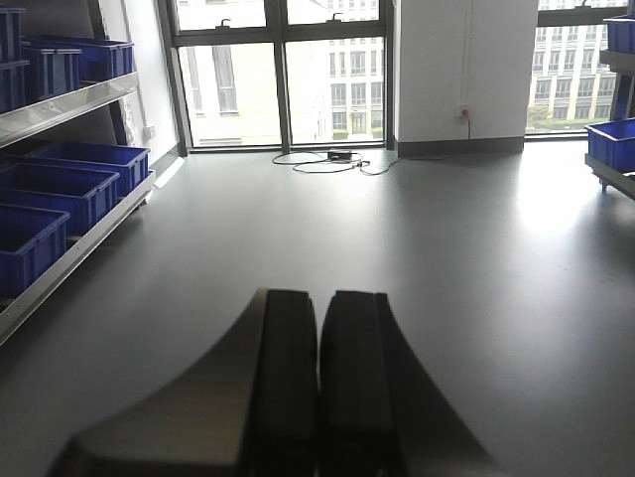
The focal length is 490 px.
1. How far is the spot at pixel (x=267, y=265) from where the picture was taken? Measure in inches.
approx. 84.0 in
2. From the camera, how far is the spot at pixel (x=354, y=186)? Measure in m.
approx. 3.072 m
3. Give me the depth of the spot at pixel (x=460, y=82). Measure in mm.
approx. 3677 mm
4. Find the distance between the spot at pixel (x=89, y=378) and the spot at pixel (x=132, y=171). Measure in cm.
approx. 123.6 cm
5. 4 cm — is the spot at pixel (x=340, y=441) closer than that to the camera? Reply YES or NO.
NO
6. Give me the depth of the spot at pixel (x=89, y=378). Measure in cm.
approx. 150.5 cm
